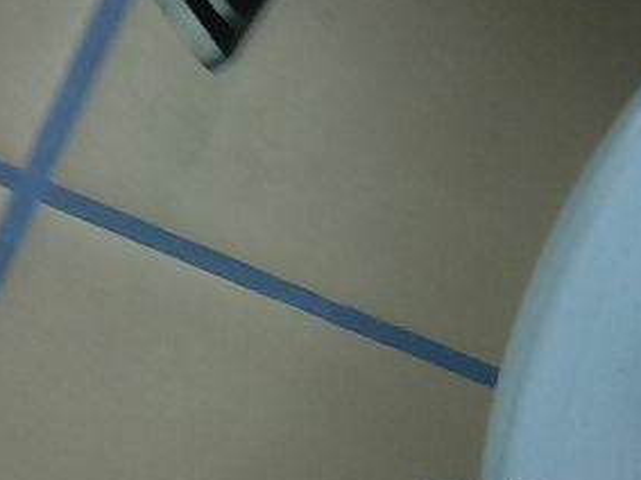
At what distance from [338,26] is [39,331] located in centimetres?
17.4

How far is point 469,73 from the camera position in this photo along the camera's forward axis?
1.237 feet

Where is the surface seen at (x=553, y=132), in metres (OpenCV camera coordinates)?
(0.087, -0.040, 0.387)

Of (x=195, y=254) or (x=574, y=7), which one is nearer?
(x=574, y=7)

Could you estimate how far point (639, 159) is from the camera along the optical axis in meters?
0.176

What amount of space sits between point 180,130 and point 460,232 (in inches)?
4.49

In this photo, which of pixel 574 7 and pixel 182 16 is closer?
pixel 182 16

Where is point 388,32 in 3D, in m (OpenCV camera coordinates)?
(0.024, -0.074, 0.371)

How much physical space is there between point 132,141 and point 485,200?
13.5cm

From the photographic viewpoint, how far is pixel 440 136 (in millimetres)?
389

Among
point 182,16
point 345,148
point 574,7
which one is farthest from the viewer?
point 345,148

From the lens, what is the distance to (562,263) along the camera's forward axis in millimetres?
173

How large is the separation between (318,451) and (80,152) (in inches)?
6.44

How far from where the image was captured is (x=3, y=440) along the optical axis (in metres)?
0.456

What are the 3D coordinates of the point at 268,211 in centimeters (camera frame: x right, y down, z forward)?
(-2.0, -1.1, 40.5)

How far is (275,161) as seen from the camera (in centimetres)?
39.5

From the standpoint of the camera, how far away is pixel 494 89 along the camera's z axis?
1.245ft

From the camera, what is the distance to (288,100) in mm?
384

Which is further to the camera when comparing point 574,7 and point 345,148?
point 345,148

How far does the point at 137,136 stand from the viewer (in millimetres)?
392

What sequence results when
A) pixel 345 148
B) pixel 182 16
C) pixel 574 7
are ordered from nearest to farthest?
pixel 182 16, pixel 574 7, pixel 345 148

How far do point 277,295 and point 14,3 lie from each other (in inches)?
5.79

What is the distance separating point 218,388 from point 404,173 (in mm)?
123
